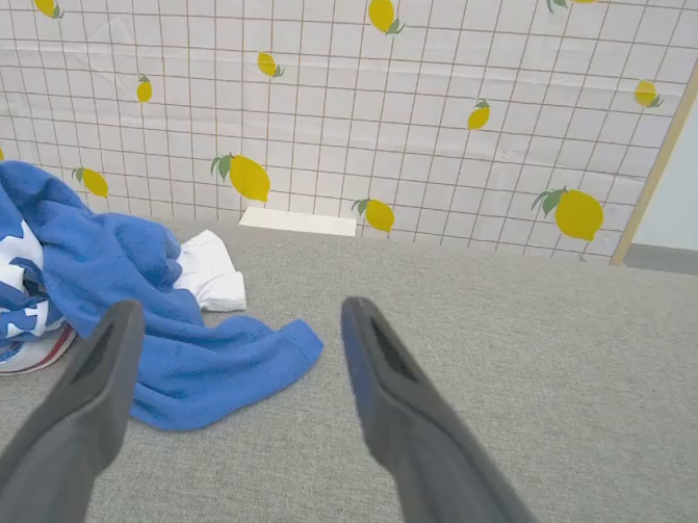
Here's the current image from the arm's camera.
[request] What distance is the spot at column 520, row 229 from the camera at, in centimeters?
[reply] About 101.5 centimeters from the camera.
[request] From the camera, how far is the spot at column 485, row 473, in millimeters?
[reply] I'd estimate 71 millimeters.
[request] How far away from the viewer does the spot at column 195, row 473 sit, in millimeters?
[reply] Somewhere near 240 millimeters.
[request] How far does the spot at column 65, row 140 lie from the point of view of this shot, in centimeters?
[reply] Roughly 94.6 centimeters from the viewpoint.
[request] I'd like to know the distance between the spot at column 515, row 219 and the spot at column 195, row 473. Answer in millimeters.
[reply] Close to 868 millimeters.
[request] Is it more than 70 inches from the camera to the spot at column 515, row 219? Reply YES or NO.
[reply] NO.
